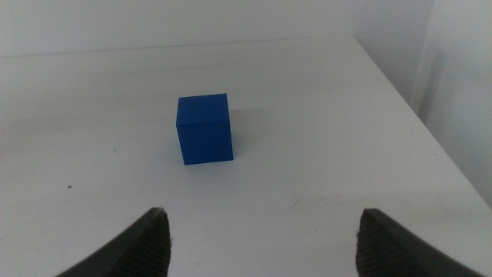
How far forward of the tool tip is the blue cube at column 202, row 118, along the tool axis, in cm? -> 21.4 cm.
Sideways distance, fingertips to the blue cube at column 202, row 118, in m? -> Left by 0.047 m.
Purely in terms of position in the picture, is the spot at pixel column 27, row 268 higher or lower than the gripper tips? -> Lower.
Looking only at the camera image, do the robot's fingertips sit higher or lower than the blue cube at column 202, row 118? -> Lower.
